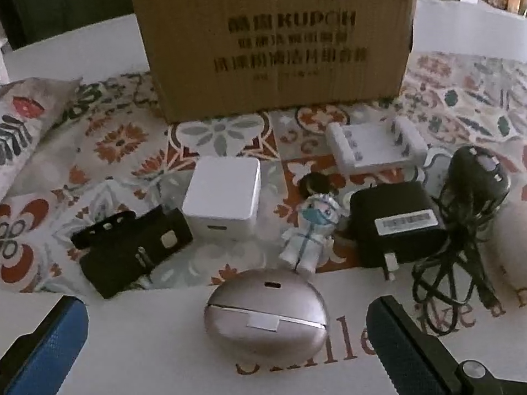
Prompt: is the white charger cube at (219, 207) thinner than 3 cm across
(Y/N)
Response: N

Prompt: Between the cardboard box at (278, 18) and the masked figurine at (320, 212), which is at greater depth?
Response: Seen from the camera, of the cardboard box at (278, 18) and the masked figurine at (320, 212) the further one is the cardboard box.

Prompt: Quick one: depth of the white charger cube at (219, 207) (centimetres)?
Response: The white charger cube at (219, 207) is at a depth of 20.4 cm.

